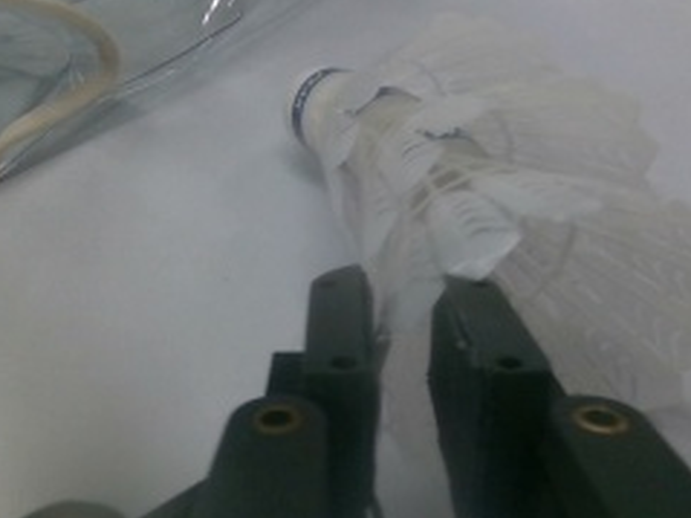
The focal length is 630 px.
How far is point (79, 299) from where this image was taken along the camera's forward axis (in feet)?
0.575

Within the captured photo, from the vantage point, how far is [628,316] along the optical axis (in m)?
0.111

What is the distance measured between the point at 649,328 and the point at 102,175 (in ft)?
0.572

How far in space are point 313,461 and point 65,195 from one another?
17.7cm

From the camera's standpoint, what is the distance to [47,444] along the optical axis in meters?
0.146

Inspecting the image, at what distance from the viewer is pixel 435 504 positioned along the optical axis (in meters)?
0.119

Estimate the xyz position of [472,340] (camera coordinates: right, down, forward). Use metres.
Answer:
(0.016, 0.010, 0.079)

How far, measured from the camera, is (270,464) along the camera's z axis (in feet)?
0.201

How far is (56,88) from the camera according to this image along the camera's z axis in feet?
0.791

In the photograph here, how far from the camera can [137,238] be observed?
0.616 ft

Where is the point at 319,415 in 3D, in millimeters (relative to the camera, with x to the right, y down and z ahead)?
(-3, 17, 69)

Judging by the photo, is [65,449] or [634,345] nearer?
[634,345]

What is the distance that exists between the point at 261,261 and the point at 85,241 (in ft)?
0.199

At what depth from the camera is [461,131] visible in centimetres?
12.6

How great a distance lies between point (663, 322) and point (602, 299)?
0.012 meters

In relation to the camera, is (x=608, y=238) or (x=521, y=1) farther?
(x=521, y=1)

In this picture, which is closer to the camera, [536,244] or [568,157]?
[536,244]

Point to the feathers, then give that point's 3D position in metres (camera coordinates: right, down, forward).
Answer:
(513, 180), at (0.029, -0.013, 0.108)

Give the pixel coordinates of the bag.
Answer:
(18, 33)
